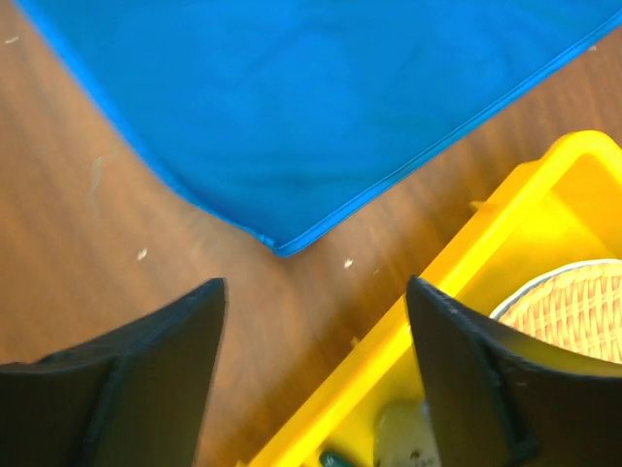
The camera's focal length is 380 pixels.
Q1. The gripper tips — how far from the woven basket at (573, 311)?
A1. ~0.195 m.

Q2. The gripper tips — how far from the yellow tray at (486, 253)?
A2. ~0.113 m.

